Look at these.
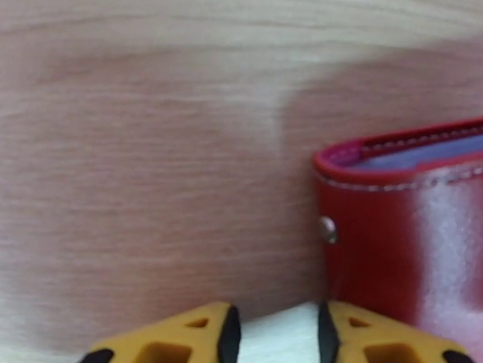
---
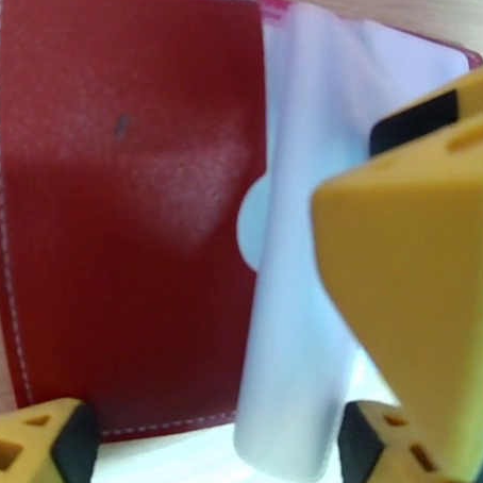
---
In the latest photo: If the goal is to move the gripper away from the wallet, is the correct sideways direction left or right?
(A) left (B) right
B
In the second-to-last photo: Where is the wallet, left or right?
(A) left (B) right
B
